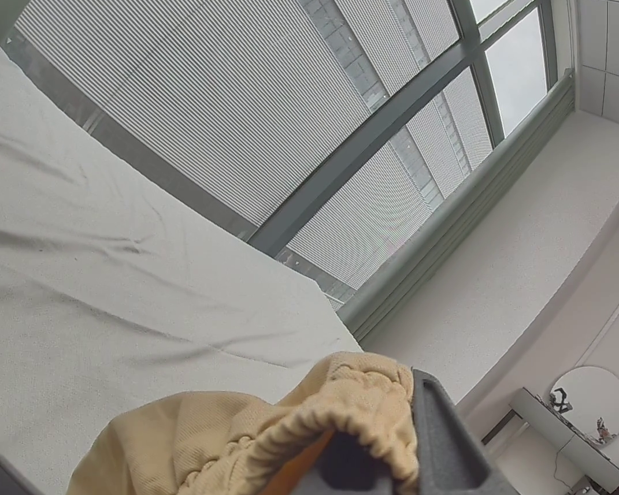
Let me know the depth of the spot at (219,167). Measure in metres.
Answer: 1.27
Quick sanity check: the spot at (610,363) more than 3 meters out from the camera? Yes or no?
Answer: No.
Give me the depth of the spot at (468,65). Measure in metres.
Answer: 1.30
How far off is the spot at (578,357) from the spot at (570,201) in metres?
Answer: 1.27
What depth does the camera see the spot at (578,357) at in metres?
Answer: 1.65
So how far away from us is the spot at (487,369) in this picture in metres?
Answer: 1.57
